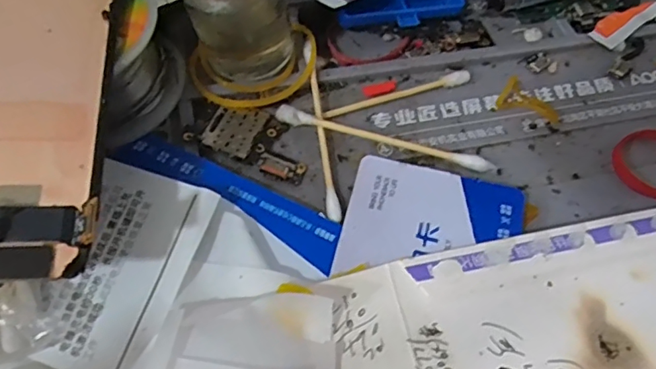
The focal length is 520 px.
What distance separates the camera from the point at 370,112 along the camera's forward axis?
19.0cm

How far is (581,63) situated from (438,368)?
0.141 m

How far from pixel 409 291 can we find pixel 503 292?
28mm

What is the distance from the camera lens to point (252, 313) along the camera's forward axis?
13.7cm

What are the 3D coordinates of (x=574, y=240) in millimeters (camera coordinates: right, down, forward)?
(75, 17, 157)

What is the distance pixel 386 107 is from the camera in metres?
0.191

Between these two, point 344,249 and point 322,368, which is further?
point 344,249

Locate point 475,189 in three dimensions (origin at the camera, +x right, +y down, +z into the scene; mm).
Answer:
(48, 2, 167)

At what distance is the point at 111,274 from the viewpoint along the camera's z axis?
0.487ft

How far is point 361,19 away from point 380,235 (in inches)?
3.48

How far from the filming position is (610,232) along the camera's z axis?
0.524 ft

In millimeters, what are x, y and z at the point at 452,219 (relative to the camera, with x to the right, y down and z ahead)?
(39, 11, 162)

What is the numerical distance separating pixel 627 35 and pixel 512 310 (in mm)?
136

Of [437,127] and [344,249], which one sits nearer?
[344,249]

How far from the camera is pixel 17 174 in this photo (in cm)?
13.1

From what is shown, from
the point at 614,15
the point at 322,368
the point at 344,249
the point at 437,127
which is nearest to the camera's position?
the point at 322,368

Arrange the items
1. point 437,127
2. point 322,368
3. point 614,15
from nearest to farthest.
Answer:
point 322,368 → point 437,127 → point 614,15

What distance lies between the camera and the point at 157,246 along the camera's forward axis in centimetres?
15.1

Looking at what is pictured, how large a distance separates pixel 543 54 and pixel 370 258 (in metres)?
0.116

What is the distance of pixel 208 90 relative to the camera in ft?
0.605

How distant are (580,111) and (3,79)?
0.193 meters

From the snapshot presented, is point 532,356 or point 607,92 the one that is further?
point 607,92

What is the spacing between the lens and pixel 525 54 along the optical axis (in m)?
0.208
